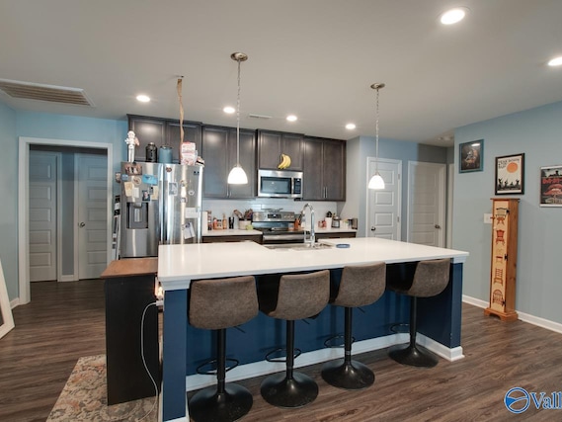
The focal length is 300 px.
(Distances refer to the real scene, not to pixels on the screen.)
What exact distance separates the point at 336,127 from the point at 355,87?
1.51m

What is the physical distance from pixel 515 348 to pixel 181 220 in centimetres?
366

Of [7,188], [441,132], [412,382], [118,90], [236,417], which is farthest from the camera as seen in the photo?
[441,132]

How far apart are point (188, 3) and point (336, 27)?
919 millimetres

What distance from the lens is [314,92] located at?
304 centimetres

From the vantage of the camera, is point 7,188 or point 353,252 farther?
point 7,188

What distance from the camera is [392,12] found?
5.80 feet

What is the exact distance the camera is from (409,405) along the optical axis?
1.96 m

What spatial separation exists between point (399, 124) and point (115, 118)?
12.6ft

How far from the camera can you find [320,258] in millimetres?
2182

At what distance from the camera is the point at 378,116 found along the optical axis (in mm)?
3778

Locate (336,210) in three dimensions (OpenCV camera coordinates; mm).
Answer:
(1011, -18, 5410)

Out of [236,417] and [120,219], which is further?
[120,219]

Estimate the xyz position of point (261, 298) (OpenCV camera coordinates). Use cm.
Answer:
(-14, 63, 212)

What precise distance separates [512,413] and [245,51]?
10.1ft

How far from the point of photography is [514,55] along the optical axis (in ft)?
7.29

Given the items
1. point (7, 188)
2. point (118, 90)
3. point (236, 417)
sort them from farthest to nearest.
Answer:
point (7, 188)
point (118, 90)
point (236, 417)

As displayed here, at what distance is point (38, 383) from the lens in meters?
2.20

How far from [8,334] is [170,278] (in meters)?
2.65

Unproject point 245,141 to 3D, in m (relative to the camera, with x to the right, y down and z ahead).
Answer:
(-0.54, -1.05, 4.55)

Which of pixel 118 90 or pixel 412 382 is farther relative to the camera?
pixel 118 90

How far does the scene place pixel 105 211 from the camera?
5206 mm

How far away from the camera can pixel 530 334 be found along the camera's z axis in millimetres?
3073
